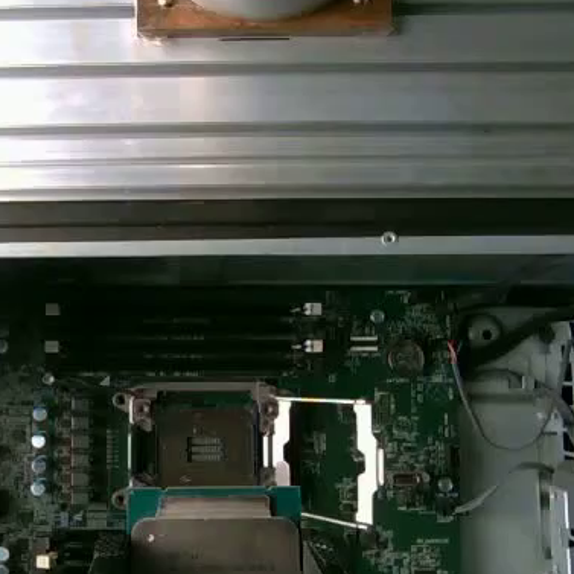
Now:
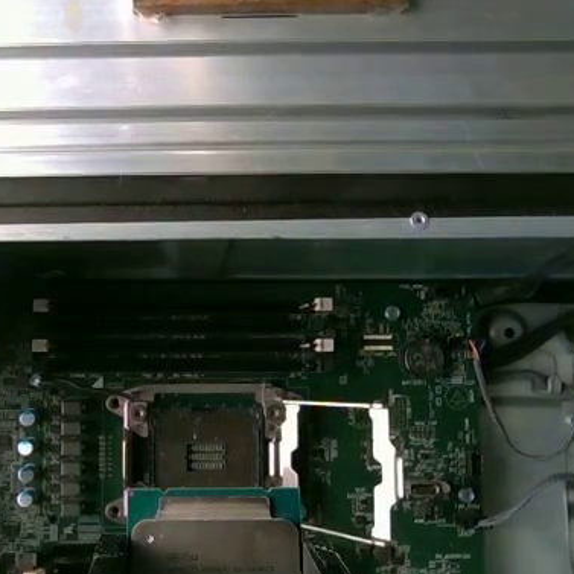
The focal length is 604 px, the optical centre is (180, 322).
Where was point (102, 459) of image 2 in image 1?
[110, 451]
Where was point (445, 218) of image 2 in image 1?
[413, 237]
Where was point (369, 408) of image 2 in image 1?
[353, 404]
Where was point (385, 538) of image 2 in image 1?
[368, 522]
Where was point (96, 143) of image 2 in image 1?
[103, 158]
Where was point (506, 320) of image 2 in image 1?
[483, 322]
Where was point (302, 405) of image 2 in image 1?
[293, 402]
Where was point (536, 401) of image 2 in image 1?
[511, 397]
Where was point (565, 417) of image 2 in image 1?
[537, 413]
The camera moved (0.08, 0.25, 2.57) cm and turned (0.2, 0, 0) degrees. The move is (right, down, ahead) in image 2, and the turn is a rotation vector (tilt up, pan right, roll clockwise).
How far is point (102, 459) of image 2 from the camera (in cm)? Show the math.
Match in image 1: (110, 451)
Lens distortion: small
Corrected for the turn = (110, 451) rotated by (-0.2, 0, 0) degrees = (110, 453)
Disparity in x = 110 − 102 = 8 px, too small to triangulate
Depth ≈ 31.2 cm
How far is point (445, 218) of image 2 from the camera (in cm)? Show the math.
Match in image 1: (413, 237)
Lens distortion: small
Corrected for the turn = (413, 237) rotated by (-0.2, 0, 0) degrees = (413, 239)
Disparity in x = 413 − 445 = -32 px
Pixels from centre = 413 − 180 = 233 px
Depth = (focal length × move right − pixels from centre × move ahead) ÷ disparity = (604 × 0.08 − 233 × 2.57) ÷ (-32) = (48.32 − 598.81) ÷ (-32) = -550.49 ÷ (-32) = 17.2 cm
